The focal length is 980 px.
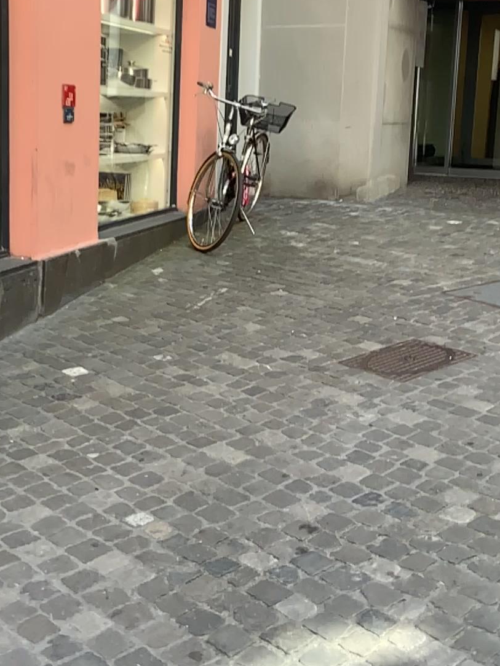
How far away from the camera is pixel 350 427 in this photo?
354 cm

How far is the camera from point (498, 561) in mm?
2628

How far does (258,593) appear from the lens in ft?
8.23

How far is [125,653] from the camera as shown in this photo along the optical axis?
227cm

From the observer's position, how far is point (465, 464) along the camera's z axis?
321 centimetres

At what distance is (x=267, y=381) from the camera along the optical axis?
4.03m

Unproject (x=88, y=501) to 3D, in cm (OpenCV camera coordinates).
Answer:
(-49, 51, 300)

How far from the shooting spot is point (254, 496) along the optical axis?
303 centimetres

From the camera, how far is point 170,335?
4654mm

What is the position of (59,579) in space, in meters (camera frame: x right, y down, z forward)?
(-0.49, 0.63, 2.56)

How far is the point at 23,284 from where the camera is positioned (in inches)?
186

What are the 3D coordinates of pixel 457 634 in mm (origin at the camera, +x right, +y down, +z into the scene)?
(470, 686, 2326)
